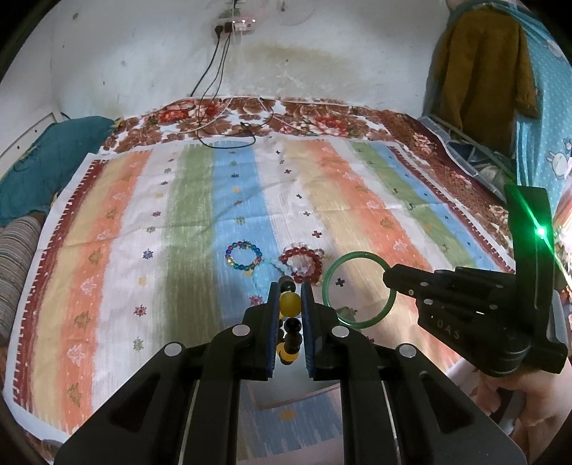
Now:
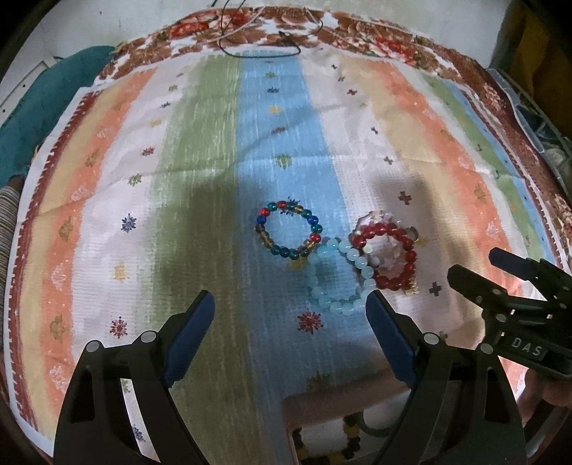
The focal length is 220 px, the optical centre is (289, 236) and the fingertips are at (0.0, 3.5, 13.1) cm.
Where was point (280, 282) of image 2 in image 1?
[239, 282]
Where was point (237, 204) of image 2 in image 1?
[215, 245]
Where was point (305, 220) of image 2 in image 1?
[252, 251]
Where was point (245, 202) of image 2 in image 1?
[219, 243]
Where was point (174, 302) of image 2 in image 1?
[179, 294]
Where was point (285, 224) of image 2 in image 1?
[241, 253]
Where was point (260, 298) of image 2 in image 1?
[228, 291]
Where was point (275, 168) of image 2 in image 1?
[236, 225]
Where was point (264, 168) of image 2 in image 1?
[229, 225]
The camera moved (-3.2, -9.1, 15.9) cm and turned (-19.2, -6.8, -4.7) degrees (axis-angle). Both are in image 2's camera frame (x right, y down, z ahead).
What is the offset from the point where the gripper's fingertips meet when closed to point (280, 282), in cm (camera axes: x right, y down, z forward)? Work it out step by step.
Same point in image 1: (239, 282)
Lens distortion: small
Without the rotation = (239, 282) rotated by (19.2, 6.8, 4.7) degrees = (266, 204)
Shift in y = 204 - 282 = -78 px
Pixels from centre = 204 - 236 = -32 px
Depth = (focal length * move down - pixels from centre * move ahead) / shift = (220 * (-9.1) - (-32) * 15.9) / (-78) = (-2002 - (-508.8)) / (-78) = -1493.2 / (-78) = 19.1 cm
Right of the camera = (x - centre x) * depth / focal length = (280 - 289) * 19.1 / 220 = -0.8 cm
Down from the camera = (y - centre y) * depth / focal length = (282 - 236) * 19.1 / 220 = 4.0 cm
From the fingertips = (right, down, depth) - fingertips = (-0.8, 4.0, 19.1) - (0.0, 3.5, 13.1) = (-0.8, 0.5, 6.0) cm
Would closing now pinch that exact spot? no
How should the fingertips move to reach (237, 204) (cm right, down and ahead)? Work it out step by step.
Same point in image 1: (215, 245)
Lens distortion: small
Without the rotation = (215, 245) rotated by (19.2, 6.8, 4.7) degrees = (243, 165)
Shift in y = 165 - 204 = -39 px
Pixels from centre = 165 - 236 = -71 px
Depth = (focal length * move down - pixels from centre * move ahead) / shift = (220 * (-9.1) - (-71) * 15.9) / (-39) = (-2002 - (-1128.9)) / (-39) = -873.1 / (-39) = 22.4 cm
Right of the camera = (x - centre x) * depth / focal length = (237 - 289) * 22.4 / 220 = -5.3 cm
Down from the camera = (y - centre y) * depth / focal length = (204 - 236) * 22.4 / 220 = -3.3 cm
From the fingertips = (right, down, depth) - fingertips = (-5.3, -3.3, 22.4) - (0.0, 3.5, 13.1) = (-5.3, -6.8, 9.3) cm
Would closing now pinch that exact spot? no
